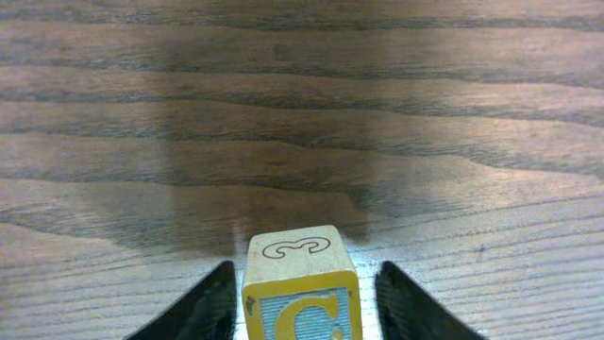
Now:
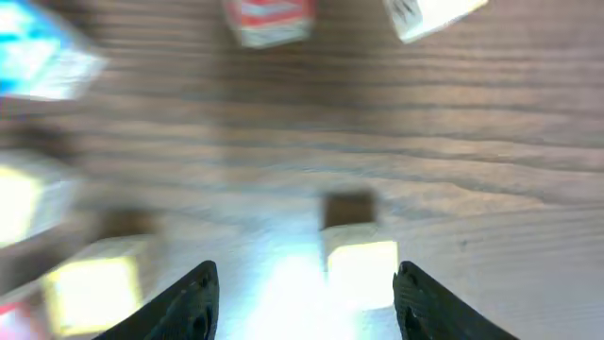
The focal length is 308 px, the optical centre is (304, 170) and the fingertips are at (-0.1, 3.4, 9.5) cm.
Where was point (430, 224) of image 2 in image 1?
[428, 222]
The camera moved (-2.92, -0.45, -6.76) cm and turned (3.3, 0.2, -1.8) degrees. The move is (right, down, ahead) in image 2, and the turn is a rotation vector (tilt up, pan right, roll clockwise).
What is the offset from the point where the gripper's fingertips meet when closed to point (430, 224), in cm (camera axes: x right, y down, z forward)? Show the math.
Match in image 1: (428, 222)
Lens distortion: small
With the camera's turn undone = (428, 222) rotated by (-3.3, -0.2, 1.8) degrees = (426, 244)
Disparity in y = 244 − 224 = 20 px
Pixels from centre = 244 − 170 = 74 px
Depth = (focal length × move down − pixels from centre × move ahead) / disparity = (308 × (-0.45) − 74 × (-6.76)) / 20 = (-138.6 − (-500.24)) / 20 = 361.64 / 20 = 18.1 cm
Right of the camera = (x − centre x) × depth / focal length = (430 − 304) × 18.1 / 308 = 7.4 cm
Down from the camera = (y − centre y) × depth / focal length = (224 − 170) × 18.1 / 308 = 3.2 cm
From the fingertips = (right, down, depth) − fingertips = (7.4, 3.2, 18.1) − (-0.1, 3.4, 9.5) = (7.5, -0.2, 8.6) cm
Is that point where the fingertips would close? no
